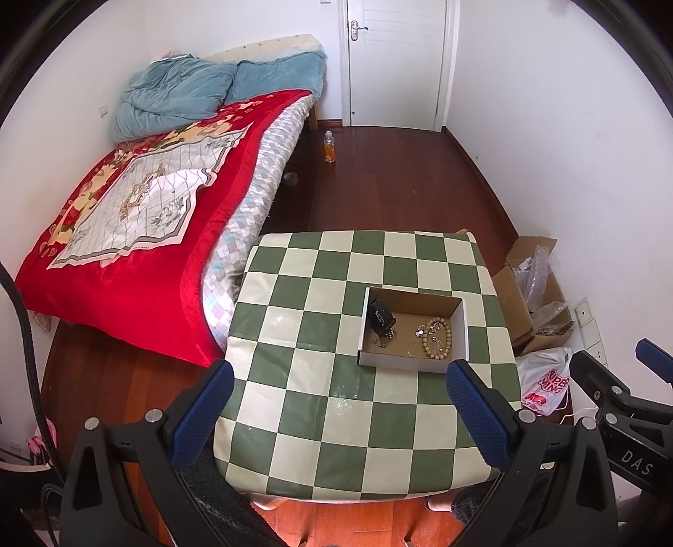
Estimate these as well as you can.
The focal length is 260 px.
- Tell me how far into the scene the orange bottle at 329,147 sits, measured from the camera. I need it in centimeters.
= 153.1
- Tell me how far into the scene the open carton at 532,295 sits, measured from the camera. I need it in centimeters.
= 82.9
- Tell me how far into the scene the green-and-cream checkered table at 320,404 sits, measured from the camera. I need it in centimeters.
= 39.1
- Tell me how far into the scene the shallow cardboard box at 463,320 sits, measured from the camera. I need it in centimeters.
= 39.8
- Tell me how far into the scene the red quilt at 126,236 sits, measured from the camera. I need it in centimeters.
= 60.9
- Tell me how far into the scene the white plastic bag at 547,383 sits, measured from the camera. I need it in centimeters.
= 58.3
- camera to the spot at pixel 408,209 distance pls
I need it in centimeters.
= 130.6
